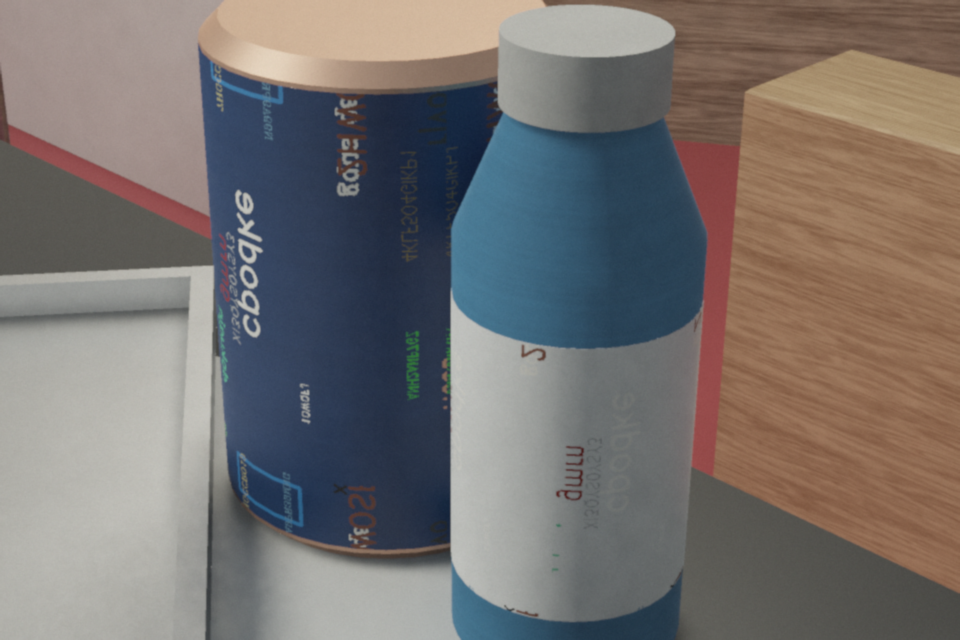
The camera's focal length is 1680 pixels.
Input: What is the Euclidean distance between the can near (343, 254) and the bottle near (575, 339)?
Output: Approximately 5.7 centimetres.
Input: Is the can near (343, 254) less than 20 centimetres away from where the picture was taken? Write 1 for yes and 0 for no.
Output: 0
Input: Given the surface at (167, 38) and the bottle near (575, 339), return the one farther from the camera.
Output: The surface at (167, 38).
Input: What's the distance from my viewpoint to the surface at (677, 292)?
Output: Approximately 29.0 centimetres.
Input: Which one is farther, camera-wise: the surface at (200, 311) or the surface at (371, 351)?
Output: The surface at (200, 311).
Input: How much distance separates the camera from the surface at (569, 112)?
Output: Approximately 27.7 centimetres.
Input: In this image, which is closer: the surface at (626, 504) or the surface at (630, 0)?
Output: The surface at (626, 504).
